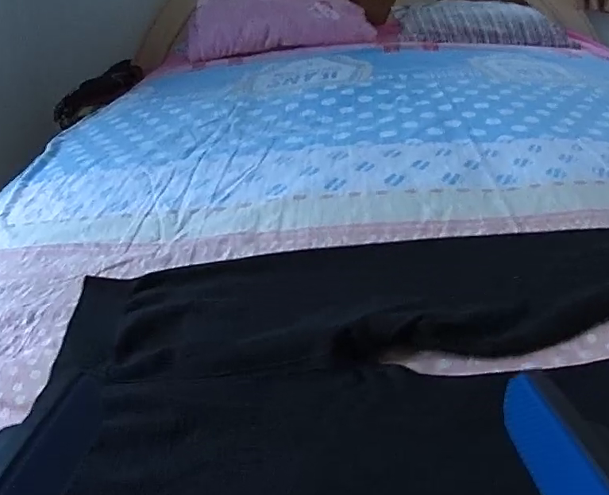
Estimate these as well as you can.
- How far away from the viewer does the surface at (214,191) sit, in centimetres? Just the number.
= 61.9
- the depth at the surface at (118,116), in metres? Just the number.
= 1.022
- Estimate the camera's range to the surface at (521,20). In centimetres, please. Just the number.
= 142.4
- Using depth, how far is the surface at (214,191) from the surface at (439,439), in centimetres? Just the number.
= 44.2
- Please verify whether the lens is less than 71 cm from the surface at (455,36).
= no
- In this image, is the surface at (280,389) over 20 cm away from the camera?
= yes
